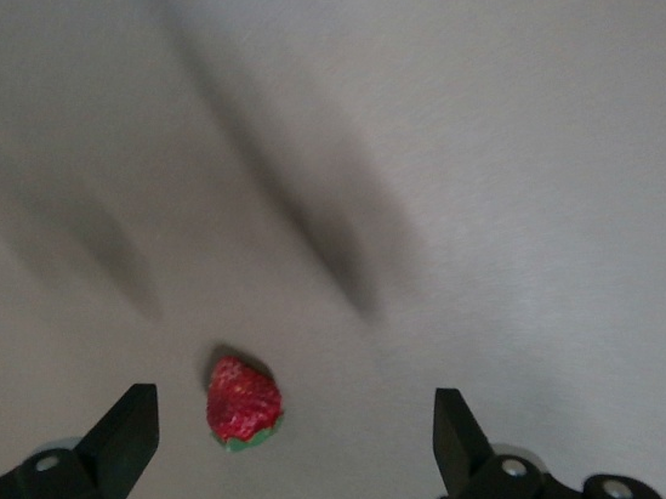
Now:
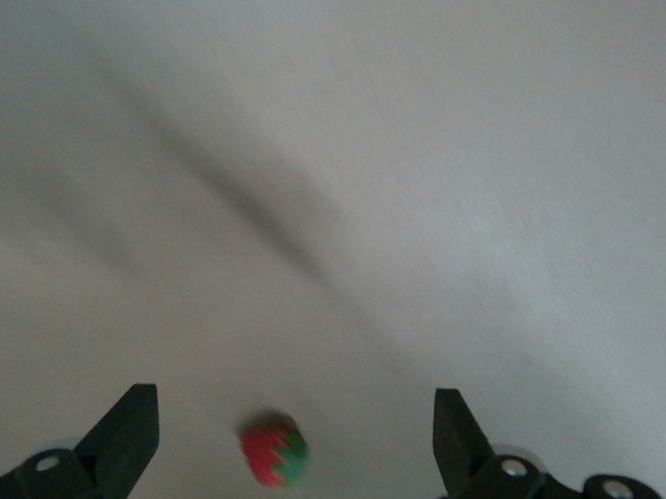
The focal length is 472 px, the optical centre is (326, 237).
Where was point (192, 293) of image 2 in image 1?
[264, 288]
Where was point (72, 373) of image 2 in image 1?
[98, 354]
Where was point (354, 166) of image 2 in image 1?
[504, 174]
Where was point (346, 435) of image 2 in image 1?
[405, 487]
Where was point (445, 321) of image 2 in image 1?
[560, 381]
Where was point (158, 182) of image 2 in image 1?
[255, 145]
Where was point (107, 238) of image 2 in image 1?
[176, 202]
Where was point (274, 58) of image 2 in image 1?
[441, 15]
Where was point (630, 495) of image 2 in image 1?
on the gripper
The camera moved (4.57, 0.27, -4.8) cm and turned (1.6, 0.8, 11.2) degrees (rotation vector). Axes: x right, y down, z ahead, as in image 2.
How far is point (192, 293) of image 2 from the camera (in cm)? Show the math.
Same point in image 1: (264, 288)
Lens distortion: small
With the camera's turn undone = (264, 288) rotated by (-1.6, -0.8, -11.2) degrees = (270, 313)
Disparity in x = 270 − 192 = 78 px
Pixels from centre = 270 − 326 = -56 px
Depth = (focal length × move right − pixels from centre × move ahead) ÷ disparity = (472 × 4.57 − (-56) × (-4.8)) ÷ 78 = (2157.04 − 268.8) ÷ 78 = 1888.24 ÷ 78 = 24.2 cm
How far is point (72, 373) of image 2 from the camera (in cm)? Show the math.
Same point in image 1: (98, 354)
Lens distortion: small
With the camera's turn undone = (98, 354) rotated by (-1.6, -0.8, -11.2) degrees = (117, 412)
Disparity in x = 117 − 72 = 45 px
Pixels from centre = 117 − 326 = -209 px
Depth = (focal length × move right − pixels from centre × move ahead) ÷ disparity = (472 × 4.57 − (-209) × (-4.8)) ÷ 45 = (2157.04 − 1003.2) ÷ 45 = 1153.84 ÷ 45 = 25.6 cm
